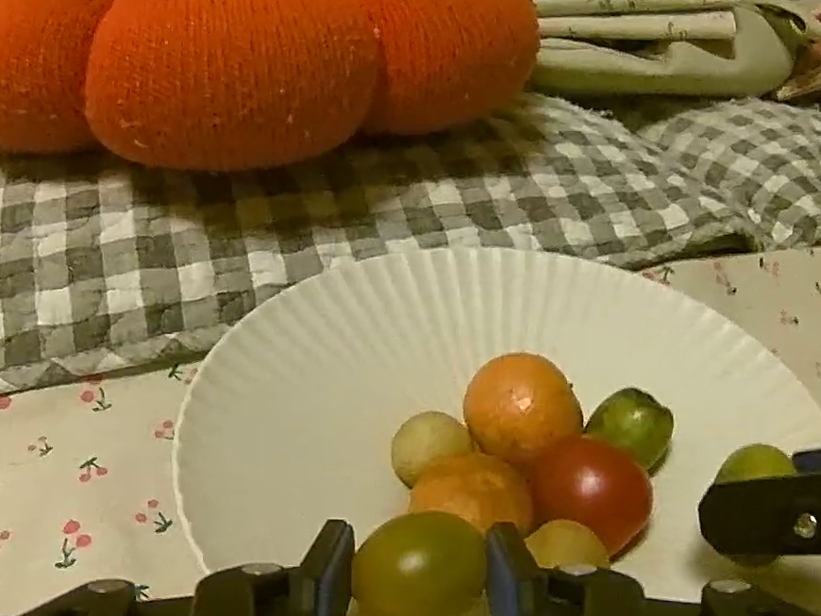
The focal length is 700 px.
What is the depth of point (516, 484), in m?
0.199
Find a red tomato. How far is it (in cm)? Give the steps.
Location: (593, 501)
Edges: (531, 464), (650, 516)
Apparent size = sqrt((650 - 531)^2 + (516 - 464)^2) = 130 px
True size ≈ 3.9 cm
Distance = focal length * true size / apparent size = 700 * 3.9 / 130 = 21.0 cm
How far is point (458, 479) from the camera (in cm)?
19.4
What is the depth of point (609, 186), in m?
0.365
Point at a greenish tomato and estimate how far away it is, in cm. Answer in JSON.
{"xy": [418, 574], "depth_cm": 14.4}
